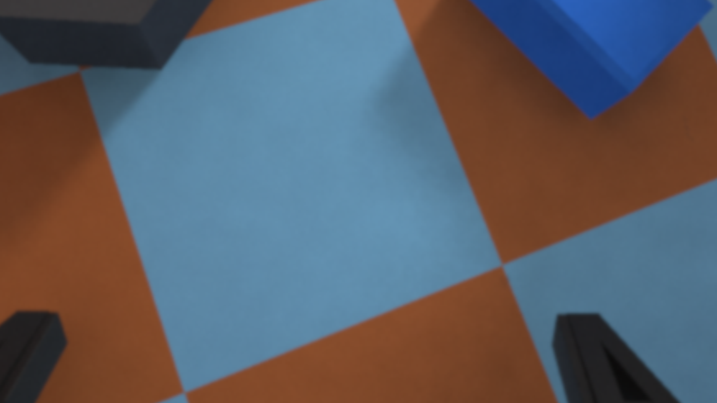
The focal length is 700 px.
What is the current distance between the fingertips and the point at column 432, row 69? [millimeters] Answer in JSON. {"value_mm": 45}
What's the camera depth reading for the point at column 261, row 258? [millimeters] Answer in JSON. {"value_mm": 100}
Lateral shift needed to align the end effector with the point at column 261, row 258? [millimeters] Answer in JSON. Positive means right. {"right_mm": -8}
